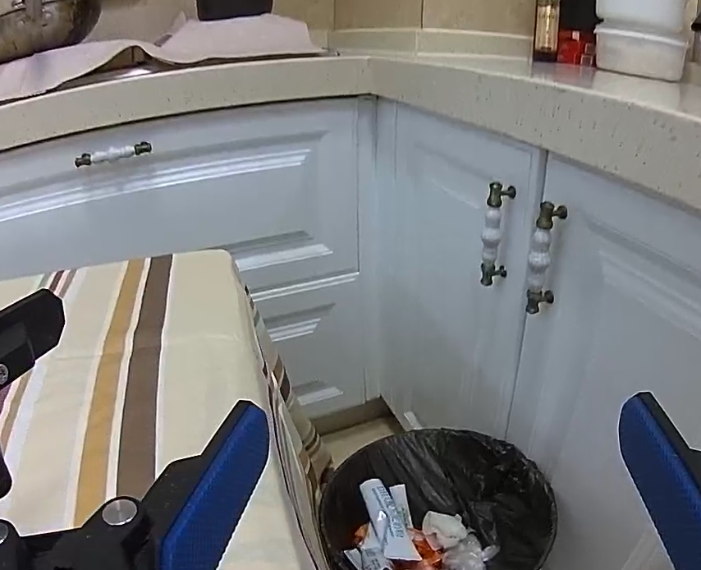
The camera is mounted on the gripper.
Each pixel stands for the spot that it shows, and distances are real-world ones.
From pixel (366, 108) to pixel (223, 494) it is 30.0 in.
Looking at pixel (311, 197) and pixel (676, 494), the one further back is pixel (311, 197).
Of pixel (119, 110) and pixel (366, 108), the camera is farther from pixel (366, 108).
Pixel (223, 494) has a depth from the camera of 3.8 in.
